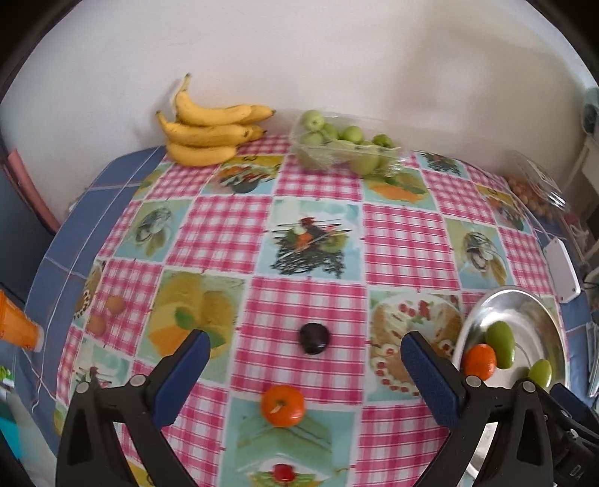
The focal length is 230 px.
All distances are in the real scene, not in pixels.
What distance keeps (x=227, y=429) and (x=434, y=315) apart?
241 millimetres

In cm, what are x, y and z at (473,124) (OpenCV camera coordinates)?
(36.2, -29.7, 32.3)

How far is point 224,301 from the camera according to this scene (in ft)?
0.78

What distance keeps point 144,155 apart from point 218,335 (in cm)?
53.3

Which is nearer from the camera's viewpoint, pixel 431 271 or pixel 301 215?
pixel 431 271

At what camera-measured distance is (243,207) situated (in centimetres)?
30.8

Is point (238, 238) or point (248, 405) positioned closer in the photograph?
point (248, 405)

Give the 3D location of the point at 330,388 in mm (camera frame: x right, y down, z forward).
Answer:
(25, 114, 188)

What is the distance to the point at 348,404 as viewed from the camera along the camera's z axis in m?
0.18

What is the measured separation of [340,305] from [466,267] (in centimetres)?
18.3

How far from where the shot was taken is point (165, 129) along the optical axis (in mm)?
323

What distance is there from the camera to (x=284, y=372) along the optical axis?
0.20 metres

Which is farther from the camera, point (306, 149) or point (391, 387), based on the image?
point (306, 149)

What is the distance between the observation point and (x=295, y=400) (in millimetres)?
161

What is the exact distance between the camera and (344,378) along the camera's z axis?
192 millimetres

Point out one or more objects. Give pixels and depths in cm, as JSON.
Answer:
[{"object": "dark plum", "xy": [313, 338], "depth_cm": 19.4}, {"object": "orange", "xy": [283, 405], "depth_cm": 15.6}]

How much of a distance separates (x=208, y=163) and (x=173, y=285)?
0.793 feet

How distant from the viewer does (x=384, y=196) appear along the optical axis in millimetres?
315
